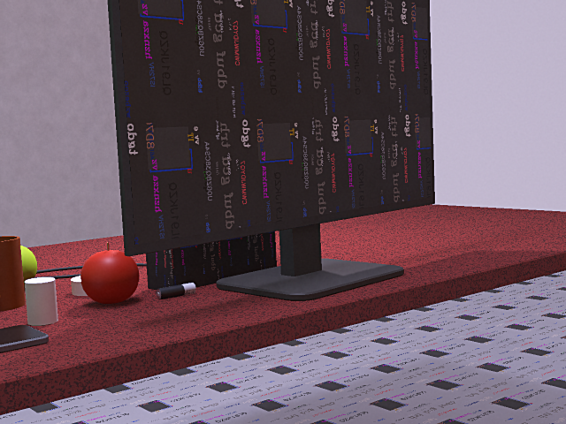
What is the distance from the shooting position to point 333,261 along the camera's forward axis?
1.183 m

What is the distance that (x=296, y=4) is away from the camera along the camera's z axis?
1.041 meters

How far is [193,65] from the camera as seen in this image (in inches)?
36.34

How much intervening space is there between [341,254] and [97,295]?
45.6cm

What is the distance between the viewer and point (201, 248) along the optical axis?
108.2cm

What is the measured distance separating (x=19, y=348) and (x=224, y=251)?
0.370m

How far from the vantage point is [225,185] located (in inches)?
37.97

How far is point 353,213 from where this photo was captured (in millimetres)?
1140

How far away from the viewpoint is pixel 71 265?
52.05 inches

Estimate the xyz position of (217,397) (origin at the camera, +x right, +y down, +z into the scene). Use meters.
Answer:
(-0.204, 0.575, 2.504)

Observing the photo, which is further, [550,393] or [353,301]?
[550,393]

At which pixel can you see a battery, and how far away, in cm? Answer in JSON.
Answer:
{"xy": [176, 291], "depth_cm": 101.7}

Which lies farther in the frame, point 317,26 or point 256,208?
point 317,26

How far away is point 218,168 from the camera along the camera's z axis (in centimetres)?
95.7

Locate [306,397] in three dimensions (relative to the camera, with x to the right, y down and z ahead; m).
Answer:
(0.072, 0.566, 2.465)

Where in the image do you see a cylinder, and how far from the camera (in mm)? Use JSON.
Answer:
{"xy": [41, 301], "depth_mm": 896}

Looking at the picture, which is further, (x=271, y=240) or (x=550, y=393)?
(x=550, y=393)

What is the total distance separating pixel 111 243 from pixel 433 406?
3.897ft

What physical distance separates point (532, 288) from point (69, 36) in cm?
285.1
